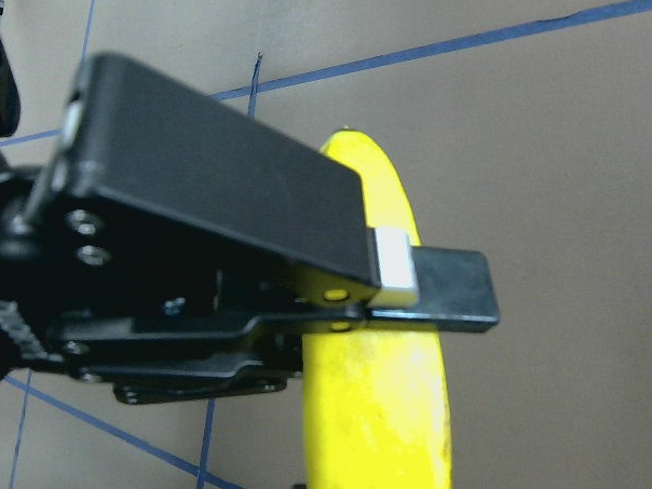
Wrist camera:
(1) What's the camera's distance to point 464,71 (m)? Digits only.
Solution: 0.386
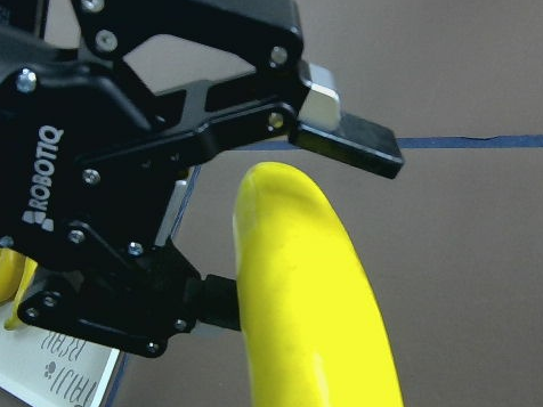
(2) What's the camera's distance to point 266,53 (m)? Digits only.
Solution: 0.155
